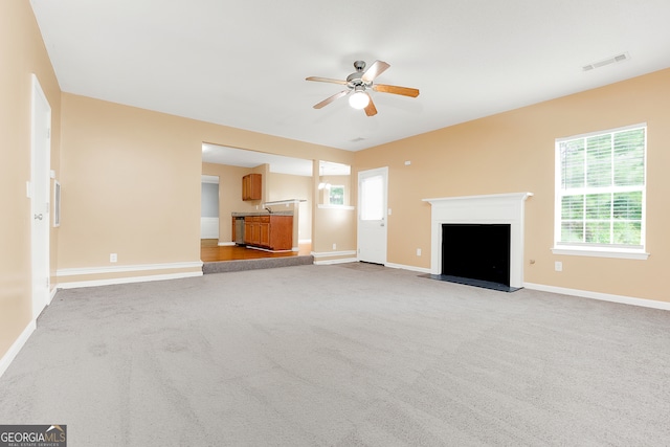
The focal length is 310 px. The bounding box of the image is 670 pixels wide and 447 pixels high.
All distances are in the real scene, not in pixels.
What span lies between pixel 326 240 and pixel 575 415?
5.47m

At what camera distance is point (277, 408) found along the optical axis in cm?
152

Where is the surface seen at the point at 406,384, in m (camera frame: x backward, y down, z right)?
(-1.77, 0.93, 0.41)

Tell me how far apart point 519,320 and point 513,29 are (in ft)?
8.66

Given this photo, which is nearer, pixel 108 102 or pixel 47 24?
pixel 47 24

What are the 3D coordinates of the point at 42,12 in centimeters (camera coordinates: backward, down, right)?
(-252, -173, -240)

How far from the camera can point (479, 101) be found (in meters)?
4.22

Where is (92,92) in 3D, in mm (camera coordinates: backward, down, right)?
(-4090, -1744, -3230)

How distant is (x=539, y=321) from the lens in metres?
2.93

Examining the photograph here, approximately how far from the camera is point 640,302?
3.47m

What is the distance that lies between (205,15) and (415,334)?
3164 millimetres

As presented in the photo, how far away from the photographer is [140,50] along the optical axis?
10.0 feet

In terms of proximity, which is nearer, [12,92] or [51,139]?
[12,92]

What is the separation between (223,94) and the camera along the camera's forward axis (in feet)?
13.4

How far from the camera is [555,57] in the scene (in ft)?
10.1

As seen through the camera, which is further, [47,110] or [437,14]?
[47,110]

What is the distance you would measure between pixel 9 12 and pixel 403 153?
546cm

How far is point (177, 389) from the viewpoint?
168cm

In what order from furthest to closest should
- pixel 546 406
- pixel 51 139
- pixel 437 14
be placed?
pixel 51 139, pixel 437 14, pixel 546 406

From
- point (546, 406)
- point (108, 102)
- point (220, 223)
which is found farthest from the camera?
point (220, 223)

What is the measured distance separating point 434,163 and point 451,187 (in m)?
0.57

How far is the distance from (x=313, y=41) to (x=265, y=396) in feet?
9.49

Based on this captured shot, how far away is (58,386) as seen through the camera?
5.54 feet
